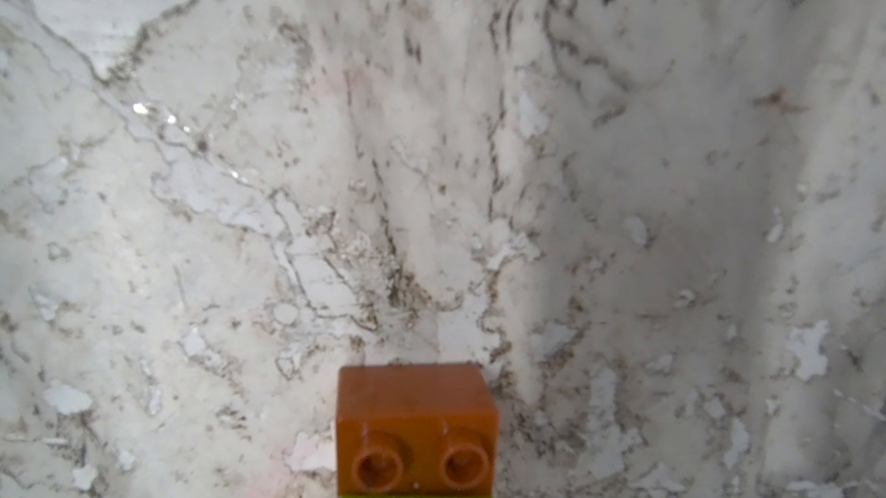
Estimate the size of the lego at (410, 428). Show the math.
True size: about 3.0 cm
Edges: (336, 428), (497, 430)
Size in pixels = sqrt((497 - 336)^2 + (430 - 428)^2) = 161 px
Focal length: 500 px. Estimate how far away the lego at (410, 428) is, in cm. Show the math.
Distance from the camera = focal length * true size / size in pixels = 500 * 3.0 / 161 = 9.3 cm
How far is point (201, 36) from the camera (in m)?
0.088
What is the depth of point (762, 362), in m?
0.124
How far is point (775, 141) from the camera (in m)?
0.106
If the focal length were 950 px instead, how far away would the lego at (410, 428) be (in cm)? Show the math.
Distance from the camera = focal length * true size / size in pixels = 950 * 3.0 / 161 = 17.7 cm
